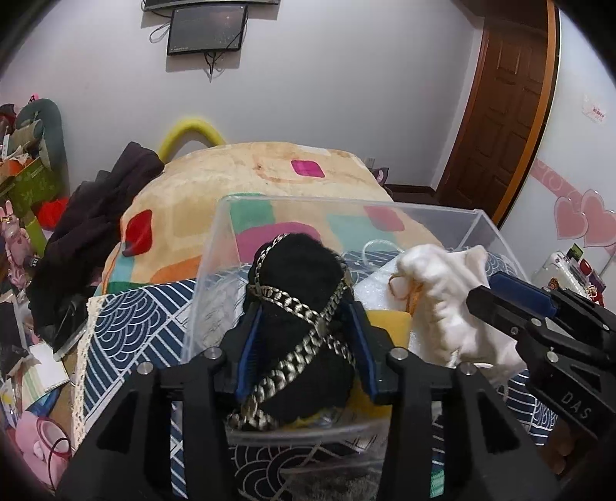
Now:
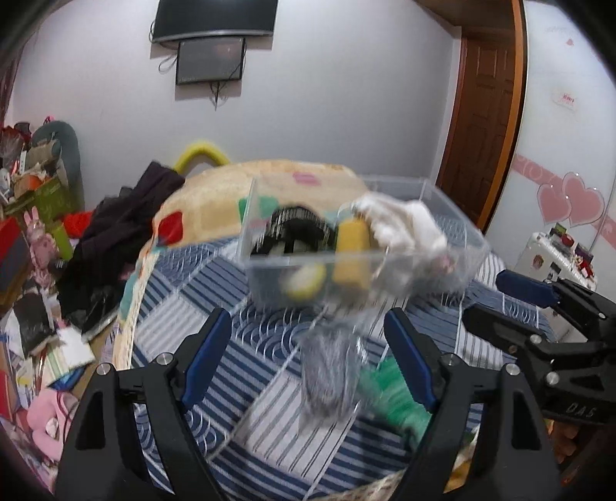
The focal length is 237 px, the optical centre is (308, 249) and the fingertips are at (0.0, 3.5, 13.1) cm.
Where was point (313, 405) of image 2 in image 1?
out of view
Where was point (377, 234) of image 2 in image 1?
[445, 323]
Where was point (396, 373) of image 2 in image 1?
out of view
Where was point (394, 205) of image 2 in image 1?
[466, 272]
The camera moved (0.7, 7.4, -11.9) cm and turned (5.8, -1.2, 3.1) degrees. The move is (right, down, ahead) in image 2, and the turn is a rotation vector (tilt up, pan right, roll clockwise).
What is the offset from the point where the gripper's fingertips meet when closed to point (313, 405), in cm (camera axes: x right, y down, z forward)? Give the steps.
In image 1: out of view, so can't triangulate
Depth by eye ≈ 14.9 cm
Right of the camera ≈ 0.3 cm
Down from the camera ≈ 11.7 cm
Offset = (right, down, depth) - fingertips = (0.3, 11.7, 14.9) - (0.0, 3.5, 13.1) = (0.3, 8.2, 1.8) cm
Between the fingers? no
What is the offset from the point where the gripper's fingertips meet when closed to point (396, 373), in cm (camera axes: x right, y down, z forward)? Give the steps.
In image 1: out of view, so can't triangulate
Depth by eye ≈ 16.1 cm
Right of the camera ≈ 7.0 cm
Down from the camera ≈ 9.9 cm
Offset = (right, down, depth) - fingertips = (7.0, 9.9, 16.1) - (0.0, 3.5, 13.1) = (7.0, 6.4, 3.0) cm
Between the fingers? no
